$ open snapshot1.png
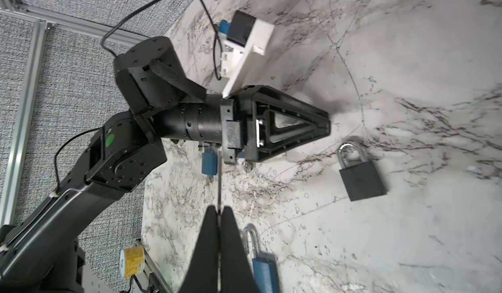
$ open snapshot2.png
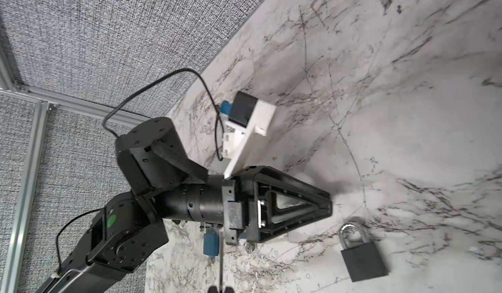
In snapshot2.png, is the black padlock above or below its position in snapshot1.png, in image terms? below
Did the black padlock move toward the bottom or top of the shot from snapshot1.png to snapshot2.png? bottom
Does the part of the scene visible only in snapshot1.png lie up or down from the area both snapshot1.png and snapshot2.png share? down
